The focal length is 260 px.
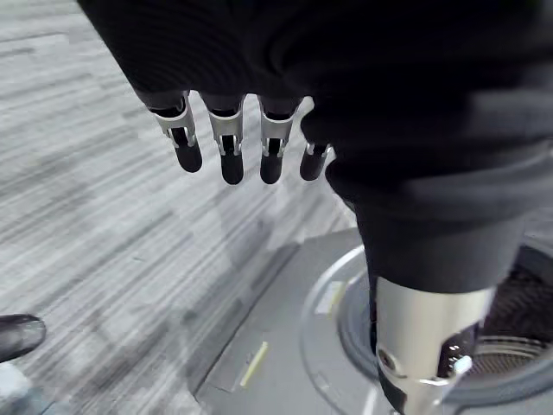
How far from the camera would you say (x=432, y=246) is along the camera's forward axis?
0.225ft

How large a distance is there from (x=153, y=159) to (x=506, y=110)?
0.678m

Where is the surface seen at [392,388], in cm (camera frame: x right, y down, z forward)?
(4.6, 7.2, 10.9)

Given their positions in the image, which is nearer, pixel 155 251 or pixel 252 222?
pixel 155 251

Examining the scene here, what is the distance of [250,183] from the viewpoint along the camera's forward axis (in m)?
0.800

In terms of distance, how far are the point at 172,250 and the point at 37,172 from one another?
277 millimetres

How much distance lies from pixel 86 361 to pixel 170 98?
56.0 cm

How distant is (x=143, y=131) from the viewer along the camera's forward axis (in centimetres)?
61.5

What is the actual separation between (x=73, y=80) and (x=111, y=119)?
9.8 cm

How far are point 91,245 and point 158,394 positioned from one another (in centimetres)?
31.8

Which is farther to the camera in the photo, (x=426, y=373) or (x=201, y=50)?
(x=426, y=373)

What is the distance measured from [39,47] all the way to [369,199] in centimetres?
75.9

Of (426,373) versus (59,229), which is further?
(59,229)

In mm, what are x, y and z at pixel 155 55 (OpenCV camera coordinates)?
(-34, -42, 68)

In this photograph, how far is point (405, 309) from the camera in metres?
0.089

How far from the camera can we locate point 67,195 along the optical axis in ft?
1.617

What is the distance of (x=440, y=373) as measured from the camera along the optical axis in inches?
3.91

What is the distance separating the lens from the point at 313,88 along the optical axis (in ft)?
0.198

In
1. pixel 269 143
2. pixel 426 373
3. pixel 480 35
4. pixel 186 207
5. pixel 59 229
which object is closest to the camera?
pixel 480 35

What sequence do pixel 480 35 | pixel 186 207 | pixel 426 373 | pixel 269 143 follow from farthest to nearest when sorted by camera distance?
pixel 186 207 → pixel 269 143 → pixel 426 373 → pixel 480 35

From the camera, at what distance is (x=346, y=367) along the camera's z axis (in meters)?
0.421

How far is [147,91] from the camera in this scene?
0.277 ft

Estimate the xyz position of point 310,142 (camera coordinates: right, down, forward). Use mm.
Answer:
(8, -20, 72)
